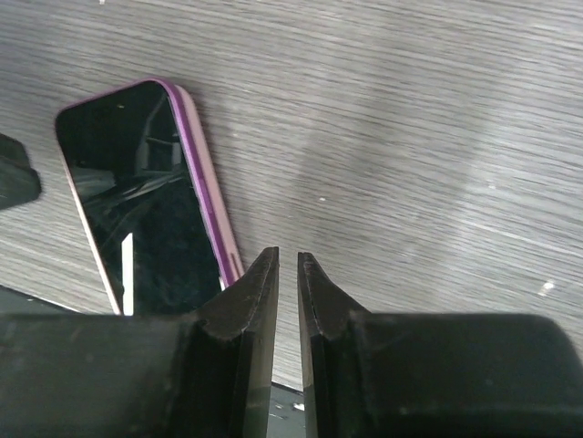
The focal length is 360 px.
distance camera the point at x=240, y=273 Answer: 0.181 m.
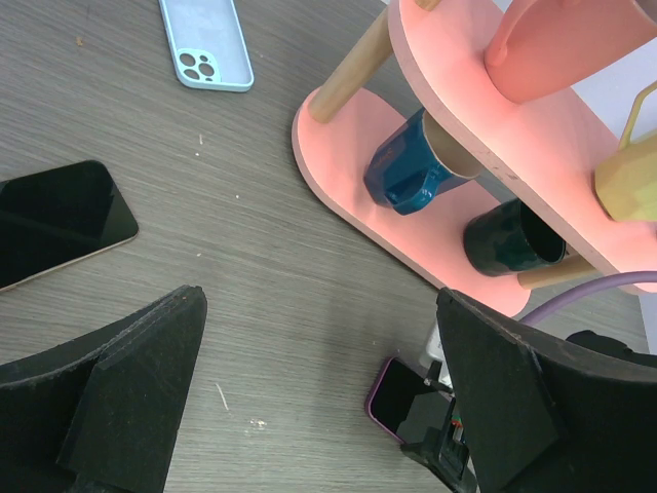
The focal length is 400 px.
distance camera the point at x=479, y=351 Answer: 0.110 m.
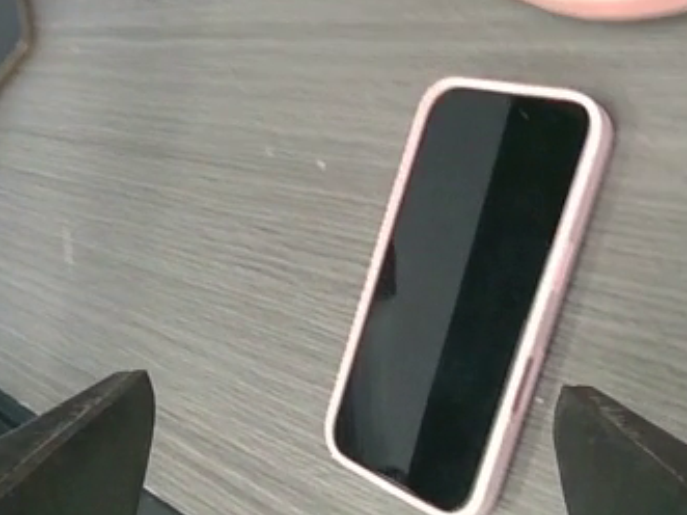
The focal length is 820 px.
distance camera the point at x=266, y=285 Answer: 0.363 m.
